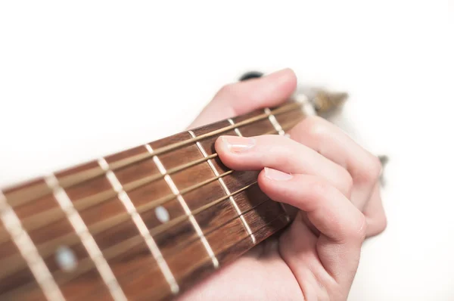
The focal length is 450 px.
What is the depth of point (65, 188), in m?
0.134
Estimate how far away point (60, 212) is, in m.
0.130
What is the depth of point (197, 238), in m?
0.153
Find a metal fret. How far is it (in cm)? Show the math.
Position in the image: (139, 224)
Endpoints: (101, 158), (177, 291)
Apparent span = sqrt((177 - 101)^2 + (291 - 158)^2) = 153 px
Real span: about 4.8 cm
Distance = focal length * real span / apparent span = 450 * 4.8 / 153 = 14.1 cm
